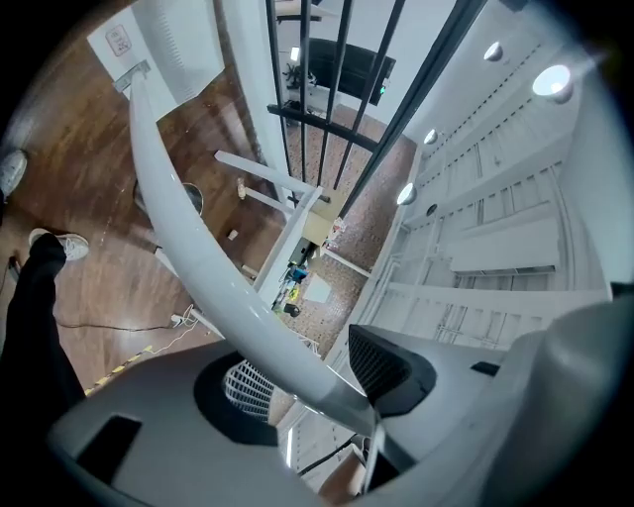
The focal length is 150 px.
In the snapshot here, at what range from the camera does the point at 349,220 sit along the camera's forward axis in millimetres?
4057

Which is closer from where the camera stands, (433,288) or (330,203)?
(330,203)

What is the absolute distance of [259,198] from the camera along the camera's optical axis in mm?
1262

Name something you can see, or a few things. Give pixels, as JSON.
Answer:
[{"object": "handle", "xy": [188, 248]}]

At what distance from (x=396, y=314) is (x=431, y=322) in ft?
3.535

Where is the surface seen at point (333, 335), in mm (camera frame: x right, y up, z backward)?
(482, -2468, -4096)

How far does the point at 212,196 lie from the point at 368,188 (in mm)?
4185

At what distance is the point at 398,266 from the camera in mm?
3760

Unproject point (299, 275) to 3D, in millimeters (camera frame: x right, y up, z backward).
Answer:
(-194, -265, -1653)

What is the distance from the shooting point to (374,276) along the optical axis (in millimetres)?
4035

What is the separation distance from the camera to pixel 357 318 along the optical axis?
4.061 meters

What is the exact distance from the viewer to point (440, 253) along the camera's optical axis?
7.166 ft

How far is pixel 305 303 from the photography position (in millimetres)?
4019

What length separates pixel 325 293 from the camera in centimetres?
115.0

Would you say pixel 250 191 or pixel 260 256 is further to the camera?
pixel 260 256

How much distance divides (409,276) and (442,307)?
1.285 metres

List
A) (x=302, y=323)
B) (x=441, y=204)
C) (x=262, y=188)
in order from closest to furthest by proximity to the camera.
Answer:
(x=262, y=188) → (x=441, y=204) → (x=302, y=323)

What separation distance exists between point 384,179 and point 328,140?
4.154 m
